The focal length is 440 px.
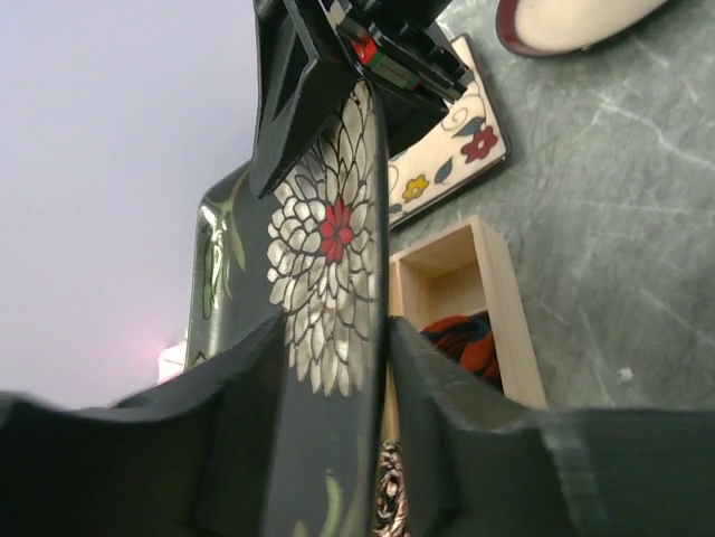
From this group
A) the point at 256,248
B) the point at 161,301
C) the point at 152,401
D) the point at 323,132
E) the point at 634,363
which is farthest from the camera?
the point at 161,301

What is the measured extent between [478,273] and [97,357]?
24.55 inches

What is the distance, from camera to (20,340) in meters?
0.631

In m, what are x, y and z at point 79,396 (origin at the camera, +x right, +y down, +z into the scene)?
(-0.445, 0.201, 0.697)

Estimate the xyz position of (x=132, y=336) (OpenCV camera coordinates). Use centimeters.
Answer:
(-36.9, 10.7, 71.7)

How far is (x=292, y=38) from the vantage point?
18.4 cm

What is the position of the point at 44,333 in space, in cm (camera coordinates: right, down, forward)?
(-46.5, 9.3, 64.5)

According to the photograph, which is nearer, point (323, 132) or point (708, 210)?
point (323, 132)

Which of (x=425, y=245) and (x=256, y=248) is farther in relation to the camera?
(x=425, y=245)

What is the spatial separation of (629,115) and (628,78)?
0.038m

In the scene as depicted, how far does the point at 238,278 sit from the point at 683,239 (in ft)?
0.935

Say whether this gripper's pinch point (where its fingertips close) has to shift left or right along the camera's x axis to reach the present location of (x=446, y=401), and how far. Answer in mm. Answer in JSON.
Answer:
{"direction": "right", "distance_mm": 22}

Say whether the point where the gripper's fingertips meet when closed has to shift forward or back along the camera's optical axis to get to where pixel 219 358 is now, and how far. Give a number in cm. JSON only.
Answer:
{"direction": "back", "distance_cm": 4.8}

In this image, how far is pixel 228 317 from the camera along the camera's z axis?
0.253 metres

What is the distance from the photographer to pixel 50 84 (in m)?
0.570

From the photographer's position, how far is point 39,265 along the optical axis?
0.619m

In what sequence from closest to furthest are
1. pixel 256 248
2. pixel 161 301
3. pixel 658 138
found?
1. pixel 256 248
2. pixel 658 138
3. pixel 161 301

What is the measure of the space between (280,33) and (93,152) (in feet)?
1.795

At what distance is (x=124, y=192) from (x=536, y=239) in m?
0.586

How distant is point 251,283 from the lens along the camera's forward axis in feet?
0.803

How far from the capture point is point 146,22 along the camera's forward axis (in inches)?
24.01

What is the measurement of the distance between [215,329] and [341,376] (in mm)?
125

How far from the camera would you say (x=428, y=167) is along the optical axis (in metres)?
0.470

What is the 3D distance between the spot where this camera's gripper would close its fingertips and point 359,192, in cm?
6.2

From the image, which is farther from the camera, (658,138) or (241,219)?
(658,138)

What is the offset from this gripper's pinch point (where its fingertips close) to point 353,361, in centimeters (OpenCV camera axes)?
(0.5, 1.5, 0.9)

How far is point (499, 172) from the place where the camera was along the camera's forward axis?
41.0cm
